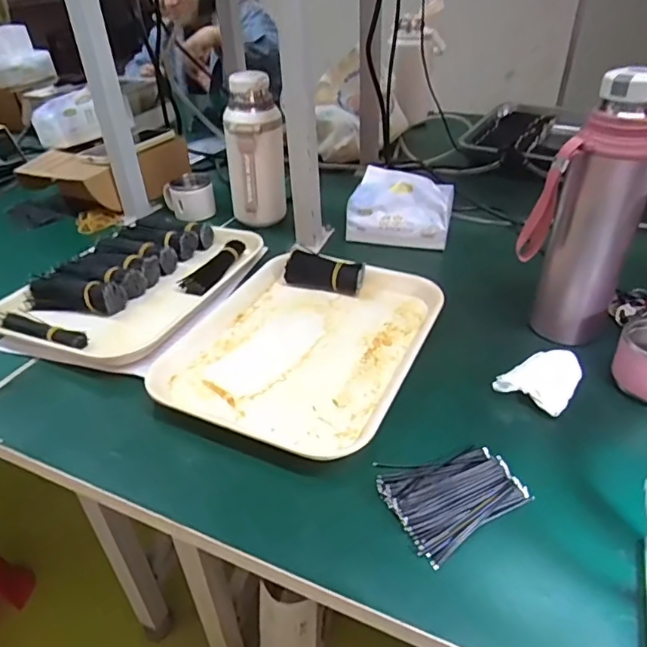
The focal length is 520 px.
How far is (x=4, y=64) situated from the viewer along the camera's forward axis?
48.88 inches

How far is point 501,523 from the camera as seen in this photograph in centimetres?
38.8

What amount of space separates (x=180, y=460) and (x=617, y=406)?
39.9 cm

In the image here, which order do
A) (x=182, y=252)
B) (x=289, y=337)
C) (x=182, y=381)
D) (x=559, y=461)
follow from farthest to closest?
(x=182, y=252) → (x=289, y=337) → (x=182, y=381) → (x=559, y=461)

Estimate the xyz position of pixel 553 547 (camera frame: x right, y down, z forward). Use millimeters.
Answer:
(167, 162, 377)

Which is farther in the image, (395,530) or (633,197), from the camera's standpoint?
(633,197)

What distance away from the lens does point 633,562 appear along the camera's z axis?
358 mm

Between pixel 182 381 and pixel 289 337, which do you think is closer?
pixel 182 381

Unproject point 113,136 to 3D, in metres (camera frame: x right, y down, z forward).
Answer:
(-0.312, -0.278, 0.775)

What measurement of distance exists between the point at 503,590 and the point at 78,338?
45.4 cm

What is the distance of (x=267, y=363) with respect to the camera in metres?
0.541

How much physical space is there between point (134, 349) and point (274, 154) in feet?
1.131

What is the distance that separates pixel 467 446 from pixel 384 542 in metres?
0.118

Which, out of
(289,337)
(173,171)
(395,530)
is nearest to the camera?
(395,530)

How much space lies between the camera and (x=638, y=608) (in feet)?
1.094

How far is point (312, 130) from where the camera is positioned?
658mm

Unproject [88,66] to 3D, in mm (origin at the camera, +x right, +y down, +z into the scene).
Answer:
(-323, -353, 719)

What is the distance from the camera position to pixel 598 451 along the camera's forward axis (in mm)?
446

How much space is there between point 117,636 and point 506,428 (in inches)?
38.04

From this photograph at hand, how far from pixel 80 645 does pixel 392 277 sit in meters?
0.965

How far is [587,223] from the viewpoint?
49.0 cm

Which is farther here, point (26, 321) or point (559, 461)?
point (26, 321)

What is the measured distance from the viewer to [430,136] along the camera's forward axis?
3.916 feet
